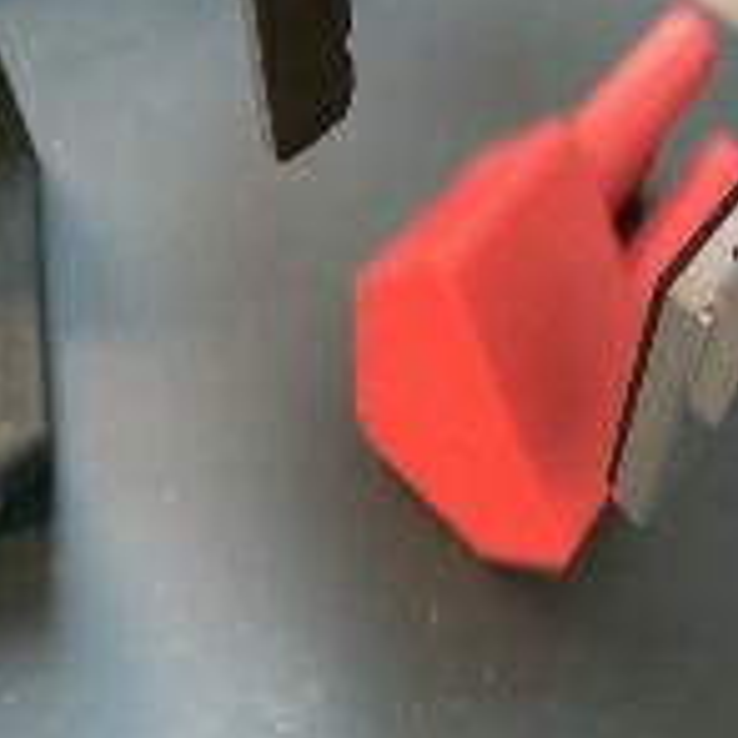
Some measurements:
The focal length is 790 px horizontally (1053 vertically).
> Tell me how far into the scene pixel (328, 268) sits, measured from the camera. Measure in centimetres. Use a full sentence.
In this image, the depth of pixel (328, 268) is roughly 20.8 centimetres.
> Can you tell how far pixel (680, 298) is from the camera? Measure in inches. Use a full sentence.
The z-distance from the camera to pixel (680, 298) is 4.3 inches.
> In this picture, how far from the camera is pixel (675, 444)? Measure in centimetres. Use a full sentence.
Relative to the camera, pixel (675, 444) sits at a depth of 12.5 centimetres.
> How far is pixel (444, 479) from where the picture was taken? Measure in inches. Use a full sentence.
The depth of pixel (444, 479) is 6.5 inches.
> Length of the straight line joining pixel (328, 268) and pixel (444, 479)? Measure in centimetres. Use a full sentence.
The real-world distance between pixel (328, 268) and pixel (444, 479) is approximately 6.3 centimetres.
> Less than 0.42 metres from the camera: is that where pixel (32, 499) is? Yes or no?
yes
